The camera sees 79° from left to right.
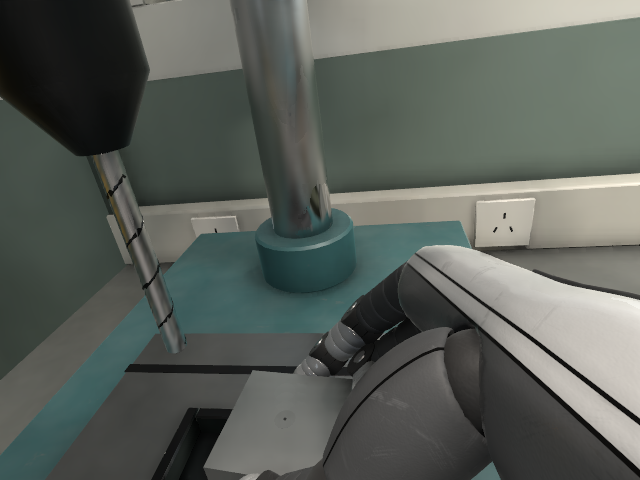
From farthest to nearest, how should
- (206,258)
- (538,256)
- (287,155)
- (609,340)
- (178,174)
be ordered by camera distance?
(178,174) → (538,256) → (206,258) → (287,155) → (609,340)

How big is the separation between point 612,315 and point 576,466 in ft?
0.078

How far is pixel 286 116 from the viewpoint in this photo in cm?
31.8

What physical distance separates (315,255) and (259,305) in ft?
0.234

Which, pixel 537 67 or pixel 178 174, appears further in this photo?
pixel 178 174

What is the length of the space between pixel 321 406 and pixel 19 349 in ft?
3.643

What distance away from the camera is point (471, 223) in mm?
590

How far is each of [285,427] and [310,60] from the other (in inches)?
10.71

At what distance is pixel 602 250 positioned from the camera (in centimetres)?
57.4

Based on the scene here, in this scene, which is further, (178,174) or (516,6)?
(178,174)

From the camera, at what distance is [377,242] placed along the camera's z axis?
1.470 ft

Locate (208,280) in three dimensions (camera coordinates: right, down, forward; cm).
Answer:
(-11.9, 4.3, 41.9)

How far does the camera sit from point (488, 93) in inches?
21.92

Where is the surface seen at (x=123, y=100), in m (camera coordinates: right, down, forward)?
(-0.055, -0.039, 0.109)

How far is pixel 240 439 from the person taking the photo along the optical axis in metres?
0.152

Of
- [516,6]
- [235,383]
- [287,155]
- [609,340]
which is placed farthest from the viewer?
[516,6]

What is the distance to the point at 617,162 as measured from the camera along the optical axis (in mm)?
575

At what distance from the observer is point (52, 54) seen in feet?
0.304

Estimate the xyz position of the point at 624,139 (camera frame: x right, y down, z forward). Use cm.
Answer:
(43.5, -14.4, 56.0)

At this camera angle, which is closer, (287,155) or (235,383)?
(235,383)

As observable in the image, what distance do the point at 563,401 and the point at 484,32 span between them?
0.589 metres

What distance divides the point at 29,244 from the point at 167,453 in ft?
2.627

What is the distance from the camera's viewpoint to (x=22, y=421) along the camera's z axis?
16.52 inches
